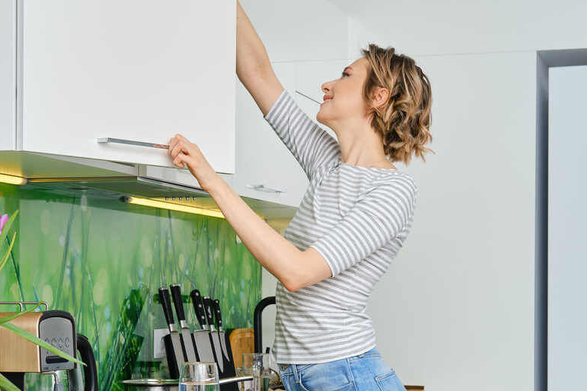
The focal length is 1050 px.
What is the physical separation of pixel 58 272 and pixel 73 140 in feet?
2.47

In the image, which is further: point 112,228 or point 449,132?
point 449,132

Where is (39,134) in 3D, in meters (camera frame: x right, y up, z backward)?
(-0.41, 0.10, -1.68)

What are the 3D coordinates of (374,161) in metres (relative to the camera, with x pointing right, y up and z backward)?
(0.16, 0.07, -2.14)

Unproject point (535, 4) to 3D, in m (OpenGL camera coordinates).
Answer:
(0.83, 0.66, -3.65)

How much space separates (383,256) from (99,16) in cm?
71

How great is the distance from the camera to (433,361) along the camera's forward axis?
3.63 meters

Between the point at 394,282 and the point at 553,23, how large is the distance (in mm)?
1047

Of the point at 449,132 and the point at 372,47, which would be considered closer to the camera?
the point at 372,47

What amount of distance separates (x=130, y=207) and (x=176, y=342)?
0.40 meters

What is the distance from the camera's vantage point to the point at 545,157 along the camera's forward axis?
3827 millimetres

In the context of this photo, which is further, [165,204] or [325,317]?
[165,204]

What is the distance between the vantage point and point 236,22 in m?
2.37

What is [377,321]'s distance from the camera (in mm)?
3682

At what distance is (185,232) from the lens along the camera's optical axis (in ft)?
10.6

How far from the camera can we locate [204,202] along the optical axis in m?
3.00

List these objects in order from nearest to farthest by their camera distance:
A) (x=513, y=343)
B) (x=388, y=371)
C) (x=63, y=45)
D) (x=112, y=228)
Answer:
(x=63, y=45) → (x=388, y=371) → (x=112, y=228) → (x=513, y=343)

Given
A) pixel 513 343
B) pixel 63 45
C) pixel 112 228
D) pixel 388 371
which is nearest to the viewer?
pixel 63 45

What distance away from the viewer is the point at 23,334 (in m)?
1.67

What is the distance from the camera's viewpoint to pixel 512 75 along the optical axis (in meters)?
3.61

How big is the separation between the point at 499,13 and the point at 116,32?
210 centimetres

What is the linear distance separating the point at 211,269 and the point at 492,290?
3.16ft

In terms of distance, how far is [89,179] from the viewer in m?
2.15
